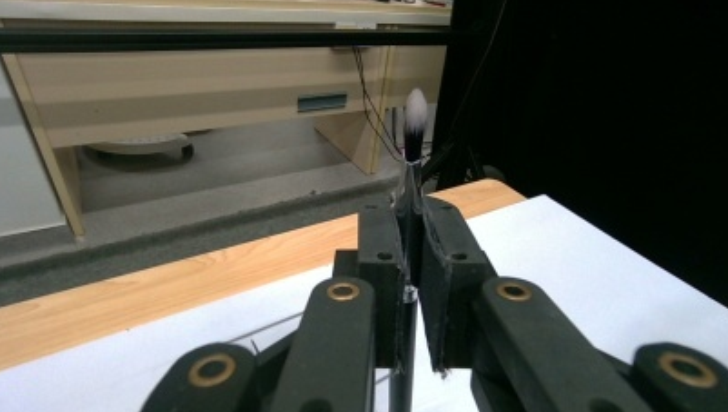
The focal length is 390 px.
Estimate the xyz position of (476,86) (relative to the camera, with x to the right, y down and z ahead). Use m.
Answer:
(0.418, -0.445, 1.457)

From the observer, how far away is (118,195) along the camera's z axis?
1.54 meters

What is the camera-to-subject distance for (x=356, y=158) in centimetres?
195.2

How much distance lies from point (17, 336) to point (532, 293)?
0.46 meters

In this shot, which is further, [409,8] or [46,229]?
[409,8]

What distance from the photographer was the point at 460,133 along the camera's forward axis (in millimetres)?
1552

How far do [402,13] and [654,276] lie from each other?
50.64 inches

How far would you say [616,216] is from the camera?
129.6 centimetres

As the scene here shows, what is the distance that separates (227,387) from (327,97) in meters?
1.58

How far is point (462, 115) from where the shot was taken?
1521 millimetres

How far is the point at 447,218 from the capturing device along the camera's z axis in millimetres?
98

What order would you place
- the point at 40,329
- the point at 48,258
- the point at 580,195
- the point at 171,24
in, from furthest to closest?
the point at 580,195 > the point at 48,258 > the point at 171,24 > the point at 40,329

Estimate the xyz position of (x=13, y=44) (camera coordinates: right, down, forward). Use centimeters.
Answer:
(-66.2, -30.6, 73.9)

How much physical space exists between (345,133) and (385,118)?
0.840 feet

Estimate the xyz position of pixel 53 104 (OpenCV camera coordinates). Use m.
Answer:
(-0.879, -0.288, 1.103)

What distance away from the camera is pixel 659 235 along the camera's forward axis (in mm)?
1185

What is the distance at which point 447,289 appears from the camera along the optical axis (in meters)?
0.08

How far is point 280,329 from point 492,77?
1.35 metres

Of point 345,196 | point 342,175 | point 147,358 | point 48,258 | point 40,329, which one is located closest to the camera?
point 147,358

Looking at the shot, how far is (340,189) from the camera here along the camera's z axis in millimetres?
1757

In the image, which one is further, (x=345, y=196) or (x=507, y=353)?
(x=345, y=196)

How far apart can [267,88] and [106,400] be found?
49.72 inches

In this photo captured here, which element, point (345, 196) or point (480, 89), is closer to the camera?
point (480, 89)
